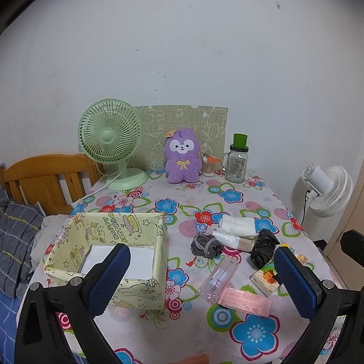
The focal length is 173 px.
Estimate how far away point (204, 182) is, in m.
0.663
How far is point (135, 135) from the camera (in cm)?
48.5
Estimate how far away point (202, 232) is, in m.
0.407
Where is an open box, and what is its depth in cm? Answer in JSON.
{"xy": [159, 244], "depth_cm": 25.3}
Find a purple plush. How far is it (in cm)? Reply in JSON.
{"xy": [182, 155], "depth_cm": 62.0}
